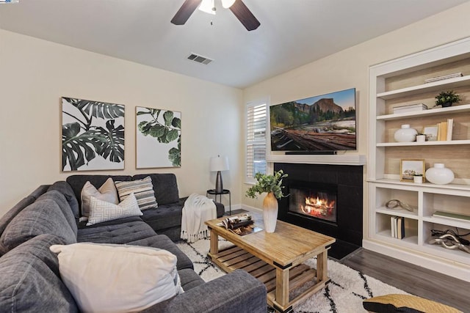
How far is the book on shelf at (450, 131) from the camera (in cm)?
222.1
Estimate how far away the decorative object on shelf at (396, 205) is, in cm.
272.3
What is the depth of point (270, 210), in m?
2.121
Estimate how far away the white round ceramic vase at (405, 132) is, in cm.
250.8
